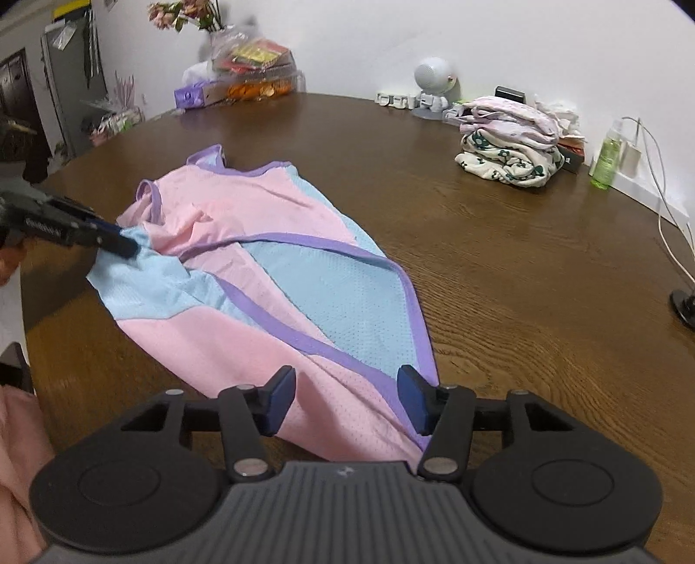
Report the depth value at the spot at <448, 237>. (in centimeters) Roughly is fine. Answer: 29 cm
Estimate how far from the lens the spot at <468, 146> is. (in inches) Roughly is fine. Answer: 15 in
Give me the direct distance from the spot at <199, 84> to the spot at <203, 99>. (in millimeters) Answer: 55 mm
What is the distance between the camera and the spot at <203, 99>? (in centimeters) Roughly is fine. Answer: 75 cm
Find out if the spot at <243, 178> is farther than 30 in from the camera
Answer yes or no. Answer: No
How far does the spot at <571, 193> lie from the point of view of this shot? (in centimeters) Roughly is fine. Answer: 36 cm
